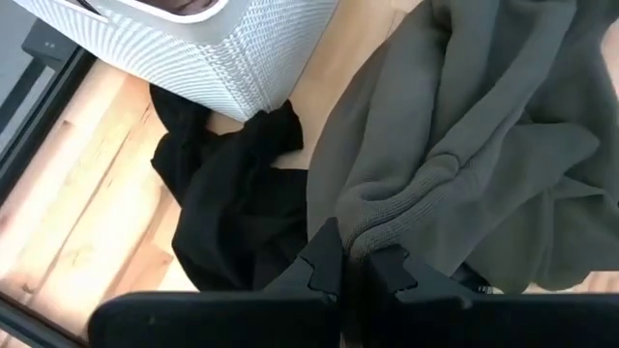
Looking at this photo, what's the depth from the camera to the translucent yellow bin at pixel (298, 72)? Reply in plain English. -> I can't see the translucent yellow bin here.
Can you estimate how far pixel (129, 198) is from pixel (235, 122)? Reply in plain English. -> They're about 15 centimetres apart.
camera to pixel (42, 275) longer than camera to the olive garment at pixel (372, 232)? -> Yes
